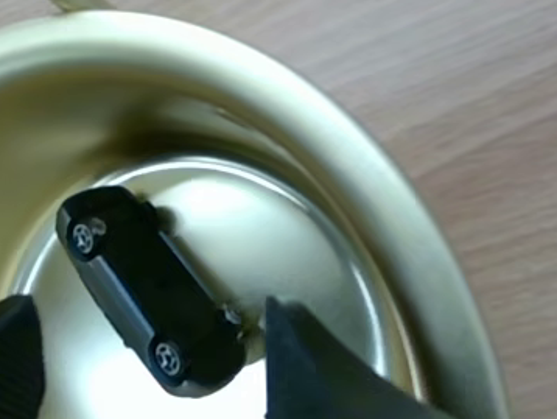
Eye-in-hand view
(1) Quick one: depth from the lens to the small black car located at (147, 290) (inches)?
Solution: Close to 6.0 inches.
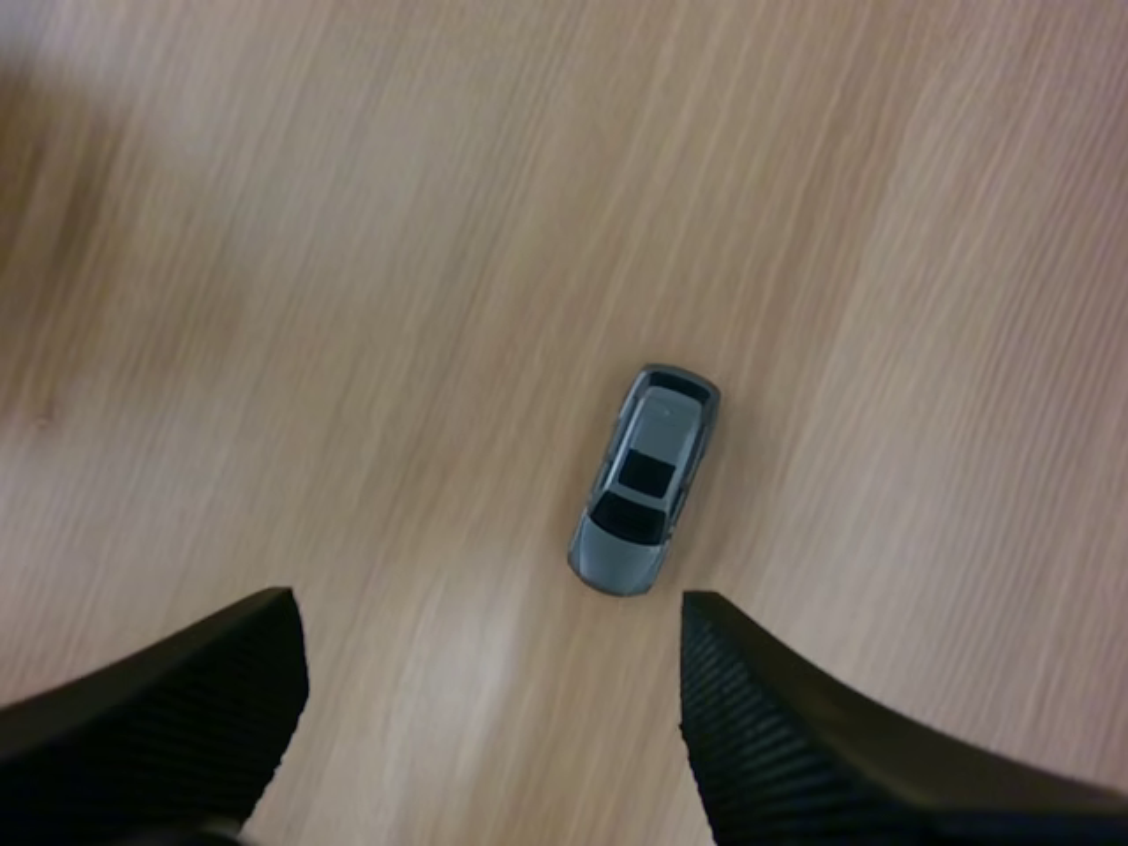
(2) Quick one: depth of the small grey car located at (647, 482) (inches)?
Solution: Close to 7.6 inches.
